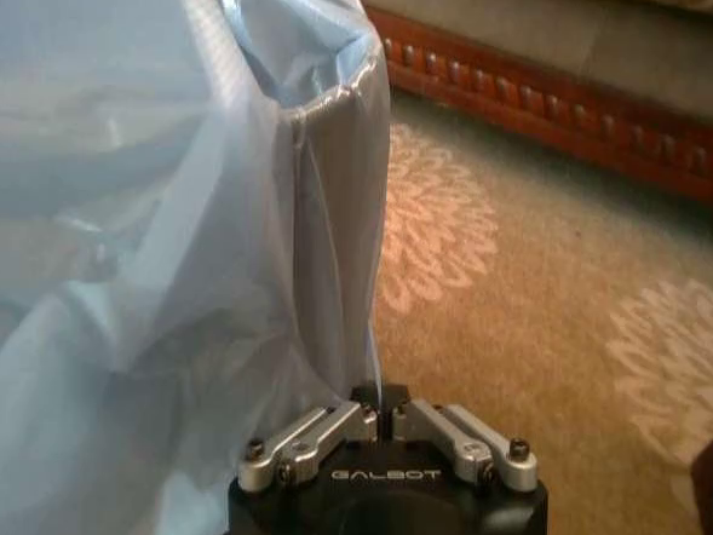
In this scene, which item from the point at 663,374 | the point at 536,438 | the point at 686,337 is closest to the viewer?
the point at 536,438

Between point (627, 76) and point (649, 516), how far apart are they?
0.449 meters

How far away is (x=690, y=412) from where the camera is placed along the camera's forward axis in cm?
42.1

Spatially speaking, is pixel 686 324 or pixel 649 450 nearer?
pixel 649 450

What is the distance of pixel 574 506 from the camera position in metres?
0.337

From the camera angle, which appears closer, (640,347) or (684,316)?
(640,347)

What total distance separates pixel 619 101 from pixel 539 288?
25.2 centimetres

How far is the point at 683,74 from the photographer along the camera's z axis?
0.535 metres

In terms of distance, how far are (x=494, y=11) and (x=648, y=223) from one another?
38.4 cm

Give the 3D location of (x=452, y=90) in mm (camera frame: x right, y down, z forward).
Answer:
(159, -221, 653)

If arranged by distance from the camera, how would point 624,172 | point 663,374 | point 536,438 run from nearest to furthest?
point 536,438, point 663,374, point 624,172

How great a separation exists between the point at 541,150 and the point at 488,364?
0.521 metres

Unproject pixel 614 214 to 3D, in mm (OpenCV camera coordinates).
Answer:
(448, -69, 682)

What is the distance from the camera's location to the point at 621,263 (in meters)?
0.587

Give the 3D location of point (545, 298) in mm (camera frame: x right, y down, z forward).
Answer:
(245, 30, 511)

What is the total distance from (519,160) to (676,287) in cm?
30.3

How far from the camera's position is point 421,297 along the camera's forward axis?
0.478 m

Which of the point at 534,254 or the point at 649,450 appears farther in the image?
the point at 534,254

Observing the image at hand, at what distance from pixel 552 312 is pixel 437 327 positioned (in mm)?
161

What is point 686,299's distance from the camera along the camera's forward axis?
553 mm

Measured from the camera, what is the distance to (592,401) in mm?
412

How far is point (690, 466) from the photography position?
0.377 m

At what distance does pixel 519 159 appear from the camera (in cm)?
76.5
